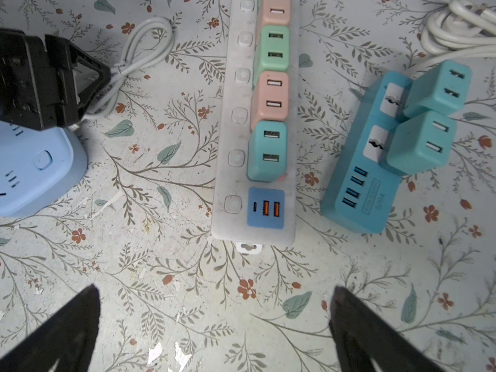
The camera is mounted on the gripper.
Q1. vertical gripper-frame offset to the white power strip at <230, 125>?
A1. Approximately 1.5 centimeters up.

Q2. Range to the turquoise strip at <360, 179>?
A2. Looks like 22.5 centimeters.

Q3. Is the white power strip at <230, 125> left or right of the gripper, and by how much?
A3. For the white power strip at <230, 125>: 1.7 centimeters to the right.

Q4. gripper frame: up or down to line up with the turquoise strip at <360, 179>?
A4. In the gripper's own frame, pointing straight at the turquoise strip at <360, 179> requires the gripper to move down.

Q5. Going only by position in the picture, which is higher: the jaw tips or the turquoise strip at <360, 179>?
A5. In the picture, the turquoise strip at <360, 179> appears higher than the jaw tips.

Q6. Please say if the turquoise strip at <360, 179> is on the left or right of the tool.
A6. Looks like right.

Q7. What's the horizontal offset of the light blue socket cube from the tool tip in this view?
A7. 18.6 centimeters to the left, approximately.

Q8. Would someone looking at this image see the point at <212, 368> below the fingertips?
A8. Yes.

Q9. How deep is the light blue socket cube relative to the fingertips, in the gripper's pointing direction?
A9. 14.2 centimeters in the pointing direction.

